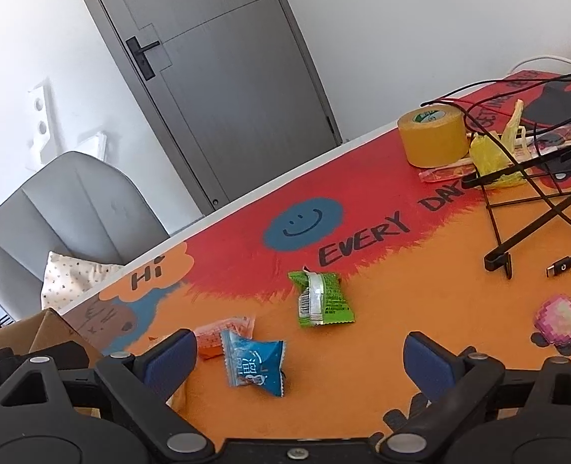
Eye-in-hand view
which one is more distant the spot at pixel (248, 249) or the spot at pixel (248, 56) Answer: the spot at pixel (248, 56)
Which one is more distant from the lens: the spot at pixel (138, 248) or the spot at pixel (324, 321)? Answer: the spot at pixel (138, 248)
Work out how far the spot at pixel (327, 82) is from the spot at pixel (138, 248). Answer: 131 centimetres
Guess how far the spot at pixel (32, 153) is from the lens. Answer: 151 centimetres
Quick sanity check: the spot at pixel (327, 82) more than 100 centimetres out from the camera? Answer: yes
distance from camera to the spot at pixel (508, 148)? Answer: 32 centimetres
